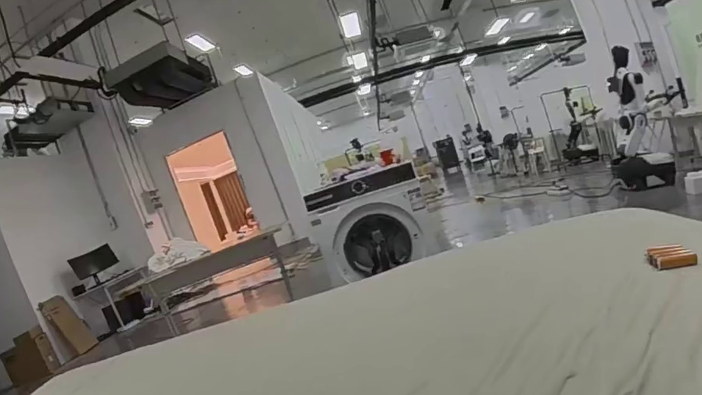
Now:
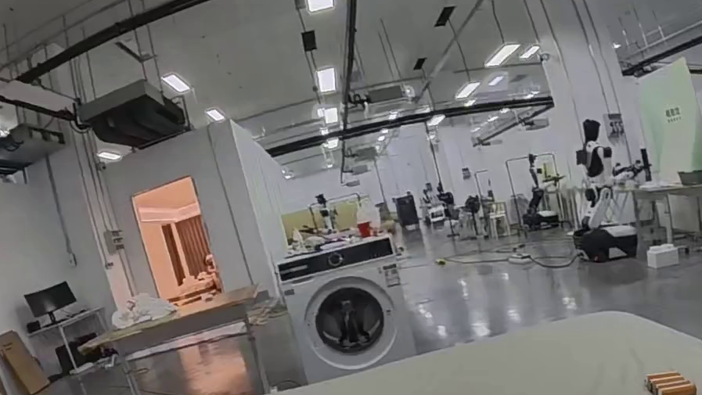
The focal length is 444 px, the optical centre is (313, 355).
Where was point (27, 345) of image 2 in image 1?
[74, 308]
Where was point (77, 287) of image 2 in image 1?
[118, 248]
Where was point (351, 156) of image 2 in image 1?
[386, 101]
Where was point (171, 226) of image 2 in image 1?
[209, 184]
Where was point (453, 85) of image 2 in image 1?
[482, 23]
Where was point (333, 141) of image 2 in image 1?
[365, 88]
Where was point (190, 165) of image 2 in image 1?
[221, 120]
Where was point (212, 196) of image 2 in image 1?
[246, 149]
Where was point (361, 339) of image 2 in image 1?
[392, 266]
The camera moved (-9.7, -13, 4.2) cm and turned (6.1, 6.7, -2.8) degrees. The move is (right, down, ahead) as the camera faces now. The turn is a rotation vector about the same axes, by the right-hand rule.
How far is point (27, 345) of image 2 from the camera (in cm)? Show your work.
In image 1: (74, 308)
Lens distortion: too large to triangulate
Depth ≈ 537.0 cm
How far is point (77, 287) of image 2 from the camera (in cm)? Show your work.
In image 1: (118, 248)
Lens distortion: too large to triangulate
Depth ≈ 642.6 cm
